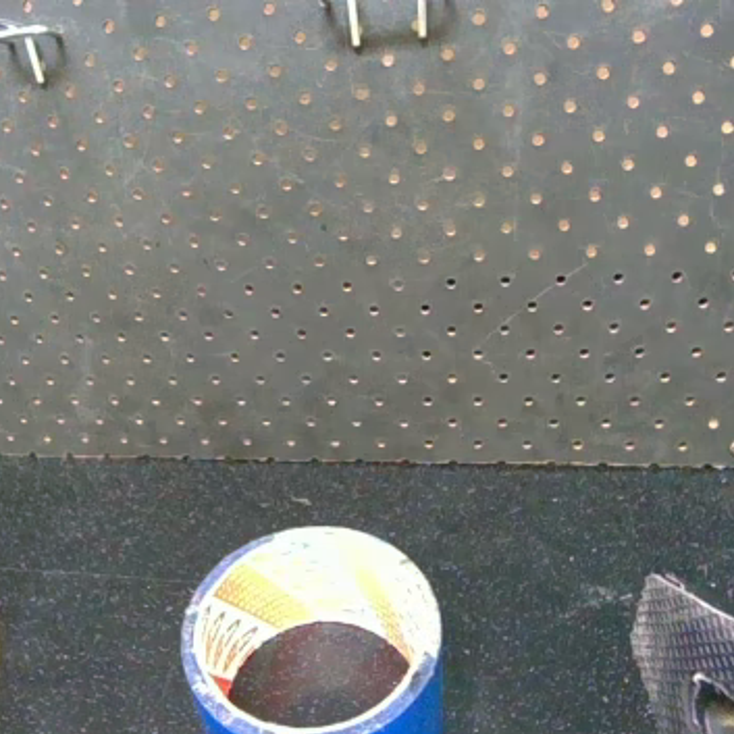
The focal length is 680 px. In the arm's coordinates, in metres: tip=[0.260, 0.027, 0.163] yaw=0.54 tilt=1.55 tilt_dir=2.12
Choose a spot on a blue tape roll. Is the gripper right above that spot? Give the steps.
Blue tape roll: pixel (312, 639)
Spot straight below the gripper: below the image
Gap right in the image ≈ -0.021 m
Gap up in the image ≈ 0.122 m
Image right, in the arm's axes = (cos(yaw), sin(yaw)) = (cos(0.54), sin(0.54)) = (0.858, 0.514)
Image up, in the arm's axes = (-sin(yaw), cos(yaw)) = (-0.514, 0.858)
Move = gap right × image right + gap up × image up = -0.021 × (0.858, 0.514) + 0.122 × (-0.514, 0.858) = (-0.081, 0.094) m
Goal = tip + move = (0.260, 0.027) + (-0.081, 0.094) = (0.179, 0.121) m
Length of the move = √((-0.081)² + 0.094²) = 0.124 m
Lined up (within 0.02 m)? 0.124 ≥ 0.02, so no
